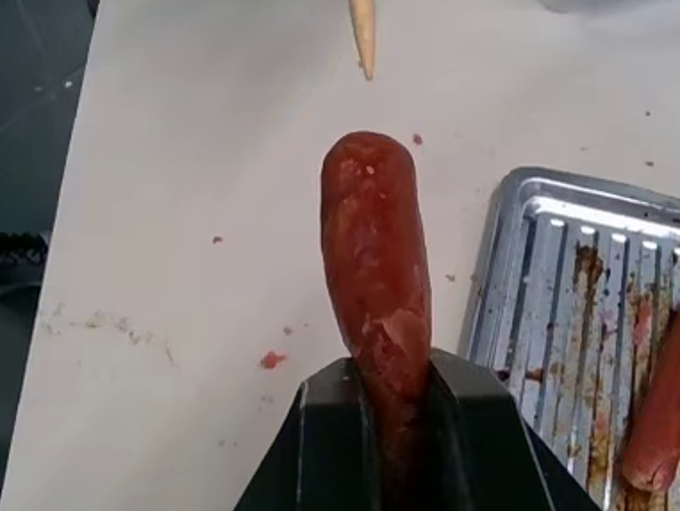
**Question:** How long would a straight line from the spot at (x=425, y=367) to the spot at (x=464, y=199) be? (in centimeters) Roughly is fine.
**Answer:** I'd say 21cm.

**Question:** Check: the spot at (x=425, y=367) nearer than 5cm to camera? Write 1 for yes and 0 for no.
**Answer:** 0

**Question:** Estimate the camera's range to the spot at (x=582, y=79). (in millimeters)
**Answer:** Around 337mm.

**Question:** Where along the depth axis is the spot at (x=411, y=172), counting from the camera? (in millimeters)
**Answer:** It's roughly 106mm from the lens.

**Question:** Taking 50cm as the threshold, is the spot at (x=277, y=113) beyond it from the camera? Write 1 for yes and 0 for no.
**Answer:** 0

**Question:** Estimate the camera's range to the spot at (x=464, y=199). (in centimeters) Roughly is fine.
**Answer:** Looks like 29cm.

